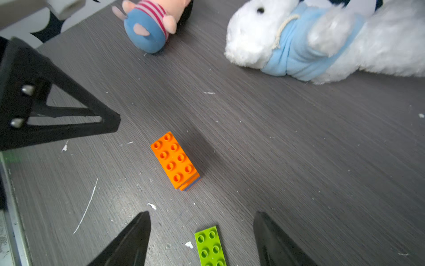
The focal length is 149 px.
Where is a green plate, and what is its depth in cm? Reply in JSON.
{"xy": [210, 246], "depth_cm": 19.5}
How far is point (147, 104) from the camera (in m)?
0.299
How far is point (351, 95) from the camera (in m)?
0.260
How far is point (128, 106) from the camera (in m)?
0.302
